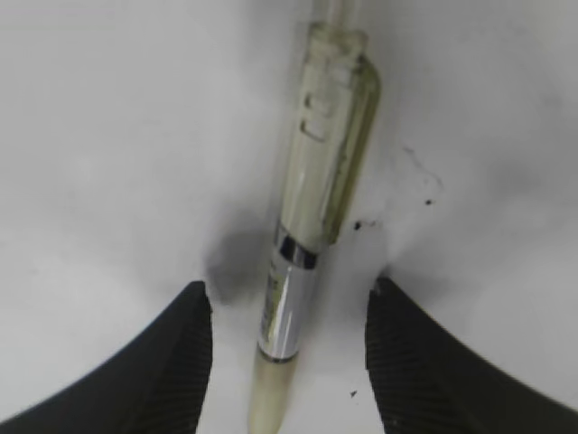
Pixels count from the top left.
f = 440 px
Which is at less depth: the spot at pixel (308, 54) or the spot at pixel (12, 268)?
the spot at pixel (308, 54)
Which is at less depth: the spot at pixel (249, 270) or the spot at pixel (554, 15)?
the spot at pixel (554, 15)
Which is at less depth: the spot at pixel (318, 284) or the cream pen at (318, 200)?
the cream pen at (318, 200)
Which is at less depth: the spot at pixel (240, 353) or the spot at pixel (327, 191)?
the spot at pixel (327, 191)
